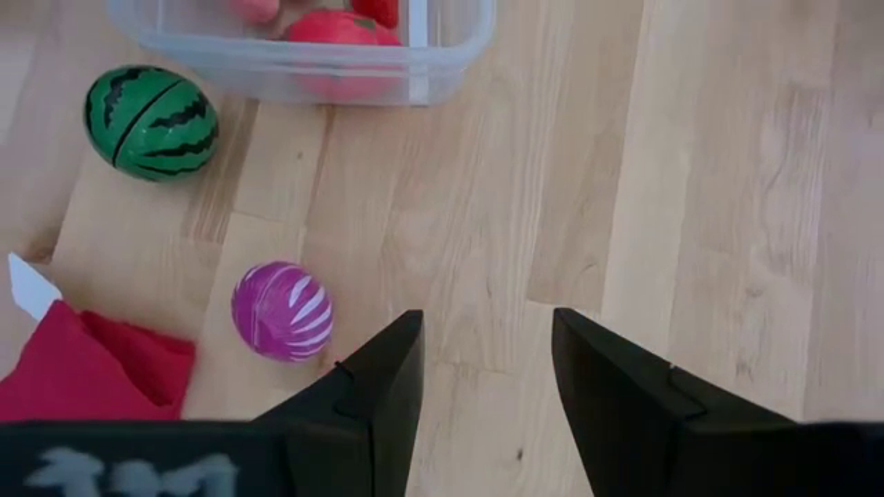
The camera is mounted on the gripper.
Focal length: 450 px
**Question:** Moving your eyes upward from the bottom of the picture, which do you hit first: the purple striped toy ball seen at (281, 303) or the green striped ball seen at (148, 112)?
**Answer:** the purple striped toy ball

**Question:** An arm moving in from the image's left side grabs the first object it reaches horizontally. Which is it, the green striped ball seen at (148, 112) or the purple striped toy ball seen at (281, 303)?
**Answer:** the green striped ball

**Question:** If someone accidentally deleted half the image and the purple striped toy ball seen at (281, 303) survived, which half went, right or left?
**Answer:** right

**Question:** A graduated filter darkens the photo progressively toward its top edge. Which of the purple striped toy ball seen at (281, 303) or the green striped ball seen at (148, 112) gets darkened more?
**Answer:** the green striped ball

